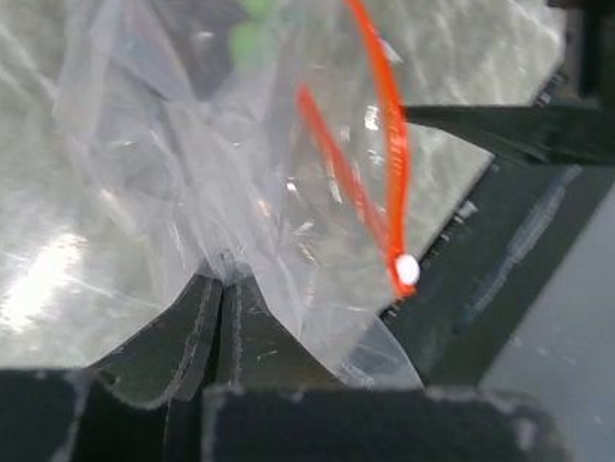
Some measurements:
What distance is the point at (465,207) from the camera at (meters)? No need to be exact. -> approximately 0.42 m
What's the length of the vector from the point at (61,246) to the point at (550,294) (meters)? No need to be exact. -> approximately 0.38 m
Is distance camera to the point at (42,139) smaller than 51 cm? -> yep
